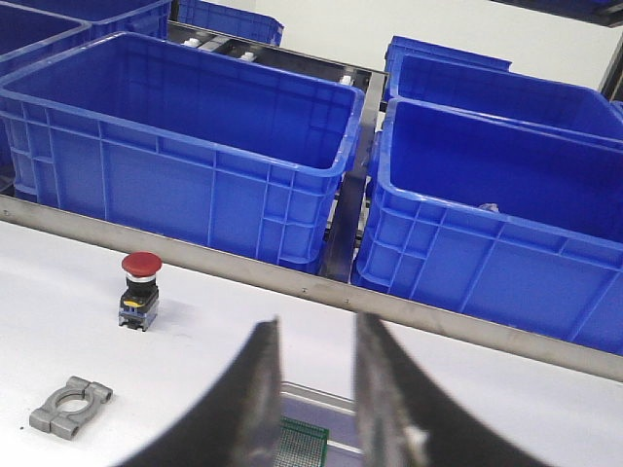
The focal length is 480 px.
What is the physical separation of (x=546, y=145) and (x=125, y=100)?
700mm

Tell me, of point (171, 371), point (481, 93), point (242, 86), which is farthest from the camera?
point (481, 93)

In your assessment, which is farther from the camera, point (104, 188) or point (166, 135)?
point (104, 188)

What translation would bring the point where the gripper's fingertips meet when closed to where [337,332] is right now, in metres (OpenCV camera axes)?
(0.031, 0.098, 0.451)

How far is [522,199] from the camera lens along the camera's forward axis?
0.812m

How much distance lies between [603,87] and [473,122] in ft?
5.071

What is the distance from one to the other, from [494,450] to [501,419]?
49.6cm

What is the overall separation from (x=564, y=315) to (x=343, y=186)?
0.373 m

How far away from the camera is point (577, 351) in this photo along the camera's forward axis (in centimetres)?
57.9

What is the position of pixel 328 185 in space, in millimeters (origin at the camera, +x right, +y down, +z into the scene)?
(22, -42, 537)

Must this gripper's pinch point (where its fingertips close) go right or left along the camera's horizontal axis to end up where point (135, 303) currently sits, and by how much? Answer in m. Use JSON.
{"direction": "left", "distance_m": 0.177}

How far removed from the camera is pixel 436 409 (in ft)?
0.245

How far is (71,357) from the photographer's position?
1.499ft

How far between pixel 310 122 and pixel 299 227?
296 mm

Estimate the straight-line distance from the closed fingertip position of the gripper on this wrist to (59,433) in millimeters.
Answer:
357

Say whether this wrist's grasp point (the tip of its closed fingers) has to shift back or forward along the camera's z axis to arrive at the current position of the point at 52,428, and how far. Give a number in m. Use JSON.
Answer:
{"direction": "forward", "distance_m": 0.265}

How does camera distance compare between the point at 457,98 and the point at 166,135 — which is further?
the point at 457,98

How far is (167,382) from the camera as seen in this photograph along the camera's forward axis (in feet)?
1.484

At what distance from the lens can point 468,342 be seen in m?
0.599

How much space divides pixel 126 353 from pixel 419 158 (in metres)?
0.551

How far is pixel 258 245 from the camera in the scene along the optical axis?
601 mm

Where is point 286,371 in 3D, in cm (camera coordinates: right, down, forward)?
(-2.3, 15.4, 49.6)

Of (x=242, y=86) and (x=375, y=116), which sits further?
(x=375, y=116)

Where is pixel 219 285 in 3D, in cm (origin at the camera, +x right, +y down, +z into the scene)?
(-11.2, 8.0, 60.4)

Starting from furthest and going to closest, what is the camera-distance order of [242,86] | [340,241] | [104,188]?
[242,86], [340,241], [104,188]

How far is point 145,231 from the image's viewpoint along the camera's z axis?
627mm

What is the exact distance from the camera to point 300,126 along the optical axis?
0.821 m
